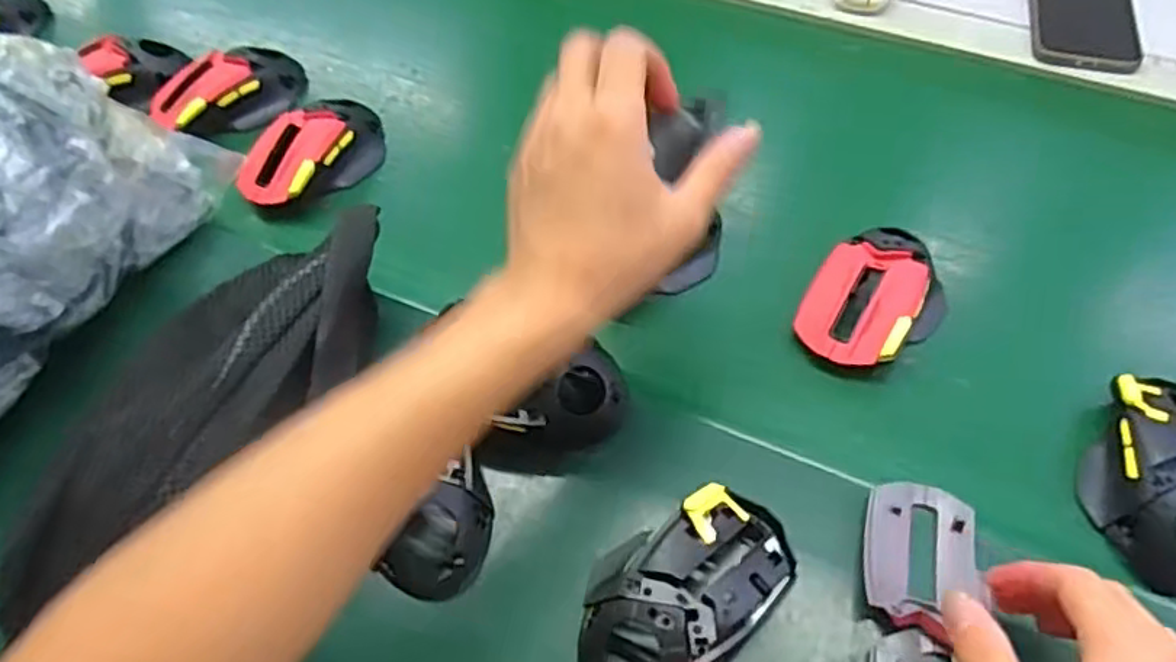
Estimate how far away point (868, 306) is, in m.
0.479
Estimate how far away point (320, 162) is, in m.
0.576
